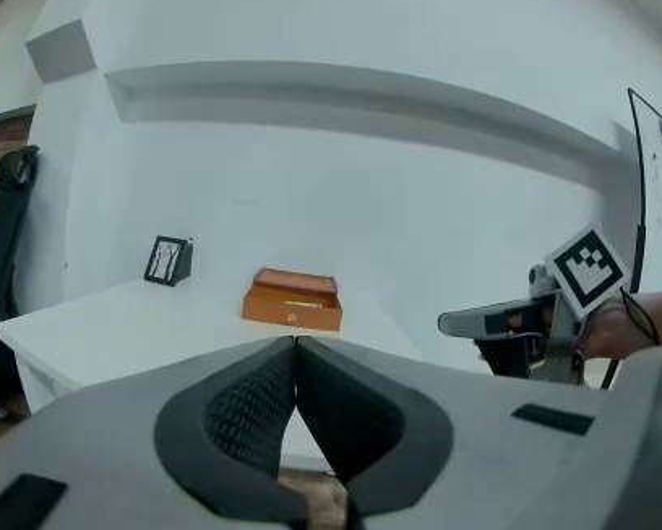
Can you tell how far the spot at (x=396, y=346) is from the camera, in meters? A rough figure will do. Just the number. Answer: 0.63
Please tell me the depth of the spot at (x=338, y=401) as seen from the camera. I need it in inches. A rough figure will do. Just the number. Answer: 4
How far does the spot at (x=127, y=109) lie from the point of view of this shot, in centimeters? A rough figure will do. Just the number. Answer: 77
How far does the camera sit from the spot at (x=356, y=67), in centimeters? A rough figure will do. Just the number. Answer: 66
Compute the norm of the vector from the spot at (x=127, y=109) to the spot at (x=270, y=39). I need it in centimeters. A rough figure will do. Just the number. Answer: 79
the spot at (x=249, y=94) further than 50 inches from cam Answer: no
